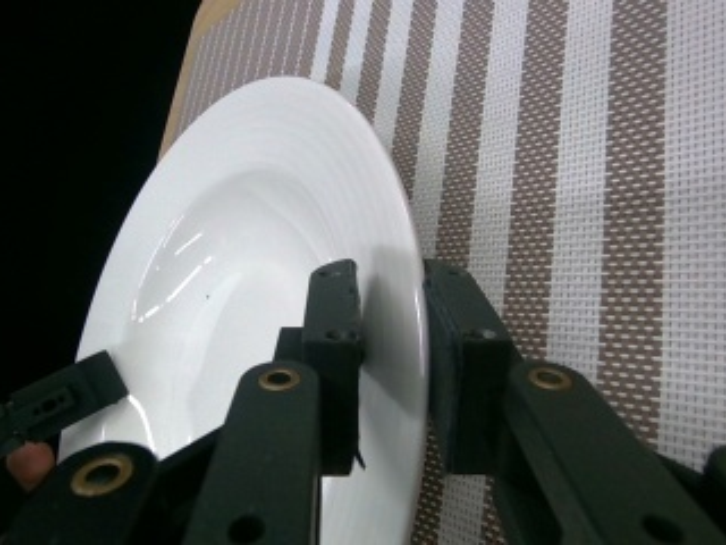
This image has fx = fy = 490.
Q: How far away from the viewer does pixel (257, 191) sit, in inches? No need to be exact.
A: 7 inches
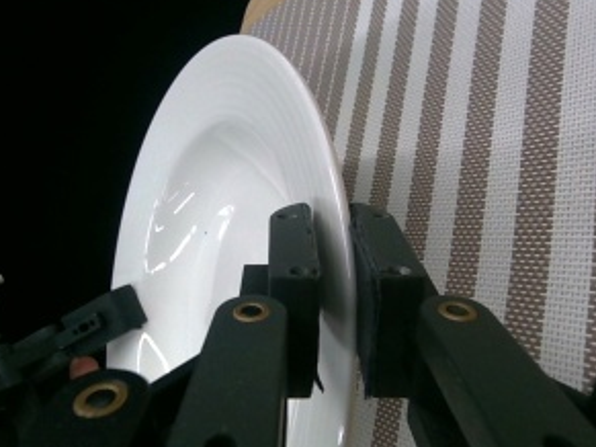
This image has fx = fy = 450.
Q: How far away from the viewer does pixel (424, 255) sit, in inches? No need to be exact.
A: 7 inches
